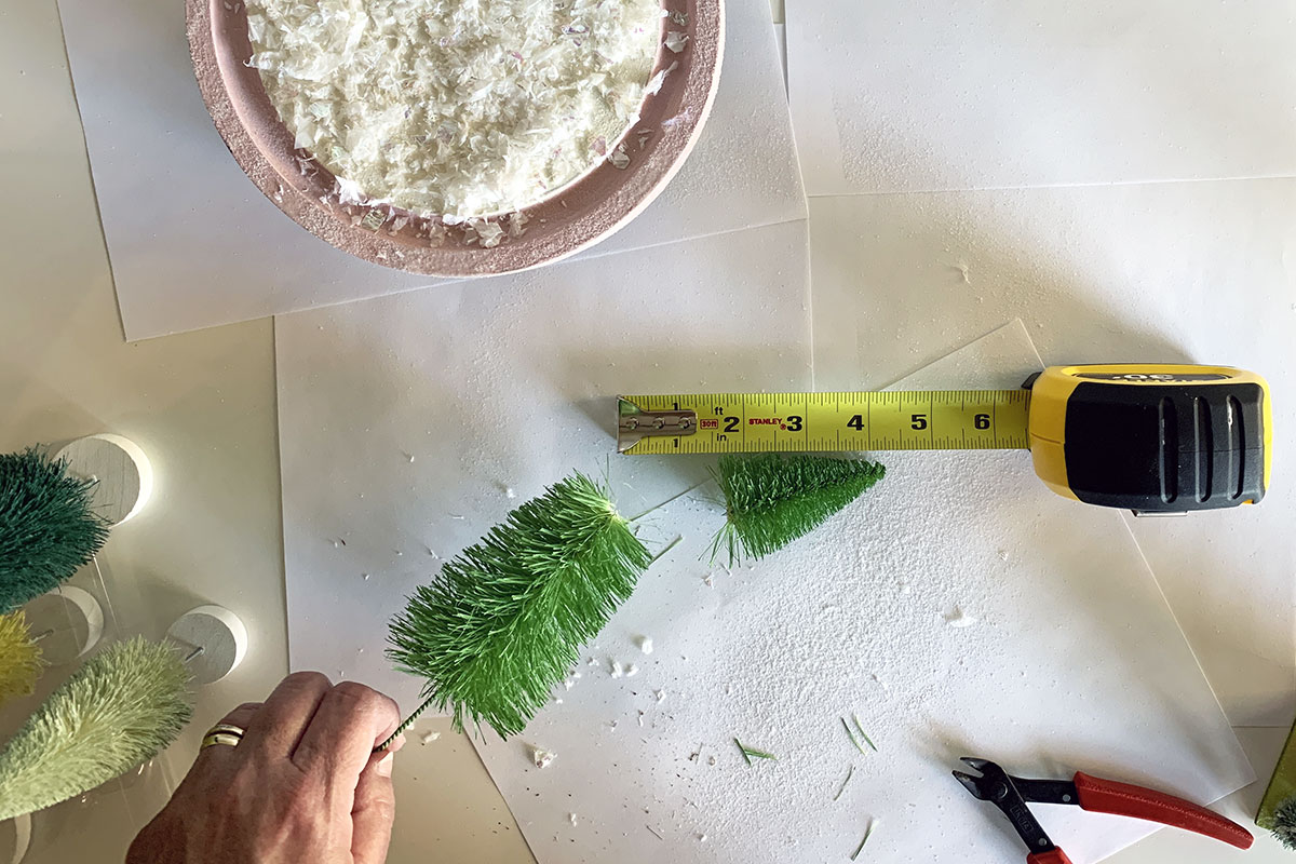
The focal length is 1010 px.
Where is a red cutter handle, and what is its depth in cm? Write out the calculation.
Position in the image: (1156, 809)
Edges: (1076, 785), (1253, 838)
Apparent span = √((1253 - 1076)² + (838 - 785)²) = 185 px
Actual span ≈ 7.6 cm
Depth = focal length · actual span / apparent span = 1010 · 7.6 / 185 = 41.5 cm
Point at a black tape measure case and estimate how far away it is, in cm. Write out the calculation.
Position in the image: (1152, 434)
Edges: (1030, 427), (1269, 444)
Apparent span = √((1269 - 1030)² + (444 - 427)²) = 240 px
Actual span ≈ 8.8 cm
Depth = focal length · actual span / apparent span = 1010 · 8.8 / 240 = 37.0 cm
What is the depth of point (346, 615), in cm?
43.2
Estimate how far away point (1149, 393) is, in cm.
36.8
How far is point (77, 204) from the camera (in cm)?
42.6
